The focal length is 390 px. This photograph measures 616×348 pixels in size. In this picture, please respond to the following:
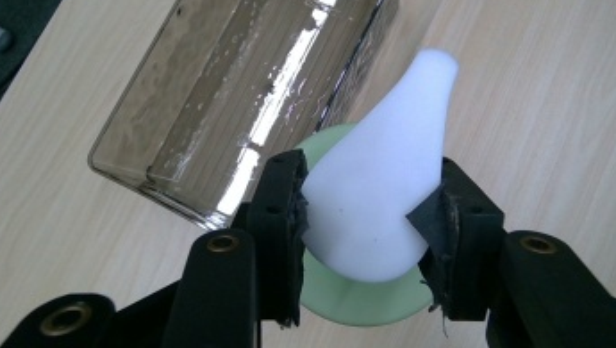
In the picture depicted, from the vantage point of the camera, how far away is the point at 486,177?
1.058ft

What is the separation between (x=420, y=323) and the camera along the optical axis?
1.034 ft

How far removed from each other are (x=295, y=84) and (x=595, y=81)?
26.3 cm

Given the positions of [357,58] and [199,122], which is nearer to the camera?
[357,58]

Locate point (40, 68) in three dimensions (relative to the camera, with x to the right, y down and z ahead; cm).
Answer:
(-28.3, -11.2, 41.5)

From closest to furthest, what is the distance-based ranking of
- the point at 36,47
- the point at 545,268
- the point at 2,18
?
the point at 545,268
the point at 36,47
the point at 2,18

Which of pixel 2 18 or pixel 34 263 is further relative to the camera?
pixel 2 18

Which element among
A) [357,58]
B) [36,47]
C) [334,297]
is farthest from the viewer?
[36,47]

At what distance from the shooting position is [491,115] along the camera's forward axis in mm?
329

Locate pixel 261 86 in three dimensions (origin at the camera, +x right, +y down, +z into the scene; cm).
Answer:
(-4.4, -8.3, 36.9)

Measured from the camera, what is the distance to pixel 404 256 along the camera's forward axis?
94 millimetres

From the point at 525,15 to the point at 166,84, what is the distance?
1.078ft

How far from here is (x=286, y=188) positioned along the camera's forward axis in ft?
0.288

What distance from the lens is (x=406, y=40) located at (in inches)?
13.88

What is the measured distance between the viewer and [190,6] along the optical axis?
1.067 ft

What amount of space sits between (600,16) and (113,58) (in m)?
0.466

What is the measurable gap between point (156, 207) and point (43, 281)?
0.421ft

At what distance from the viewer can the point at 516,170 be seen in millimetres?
319

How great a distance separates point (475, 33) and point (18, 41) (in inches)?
52.36

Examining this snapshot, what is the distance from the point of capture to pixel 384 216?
93 millimetres

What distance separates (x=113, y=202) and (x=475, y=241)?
37.2 centimetres

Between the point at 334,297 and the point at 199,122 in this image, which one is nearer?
the point at 334,297

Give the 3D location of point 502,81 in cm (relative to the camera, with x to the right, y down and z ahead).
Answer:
(17.2, -8.2, 33.2)
